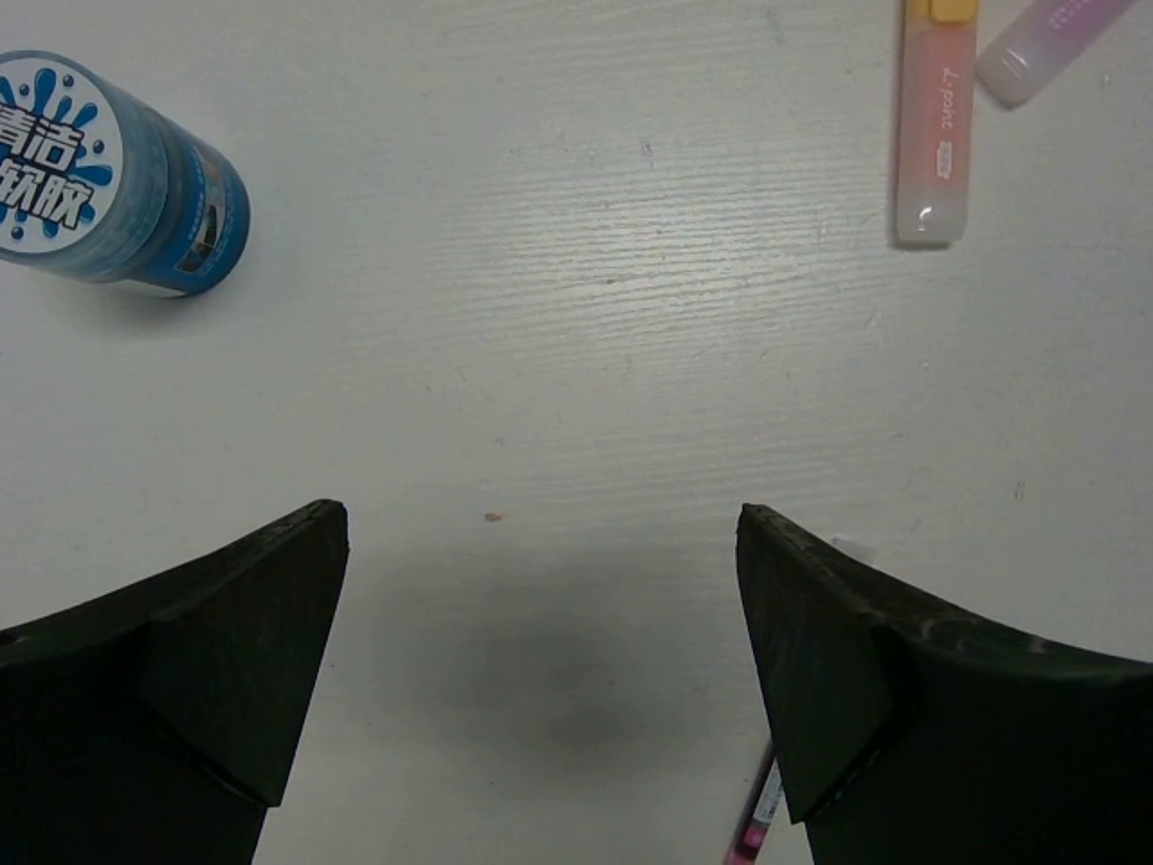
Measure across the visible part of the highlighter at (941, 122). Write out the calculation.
True span ≈ 2.3 cm
Edges: (901, 120), (971, 124)
Span in the image = √((971 - 901)² + (124 - 120)²) = 70 px
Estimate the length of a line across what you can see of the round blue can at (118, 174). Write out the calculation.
True span ≈ 5.8 cm
Edges: (101, 281), (132, 98)
Span in the image = √((132 - 101)² + (281 - 98)²) = 186 px
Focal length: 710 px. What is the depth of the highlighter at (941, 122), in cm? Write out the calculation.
Distance from the camera = focal length · true span / span in the image = 710 · 2.3 / 70 = 23.3 cm
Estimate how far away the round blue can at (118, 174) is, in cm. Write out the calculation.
Distance from the camera = focal length · true span / span in the image = 710 · 5.8 / 186 = 22.1 cm
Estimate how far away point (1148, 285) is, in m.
0.256
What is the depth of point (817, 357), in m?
0.265
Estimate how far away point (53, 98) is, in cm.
20.9
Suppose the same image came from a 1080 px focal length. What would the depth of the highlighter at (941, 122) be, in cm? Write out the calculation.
Distance from the camera = focal length · true span / span in the image = 1080 · 2.3 / 70 = 35.5 cm
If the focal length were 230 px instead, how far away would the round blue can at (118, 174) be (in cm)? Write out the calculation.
Distance from the camera = focal length · true span / span in the image = 230 · 5.8 / 186 = 7.2 cm
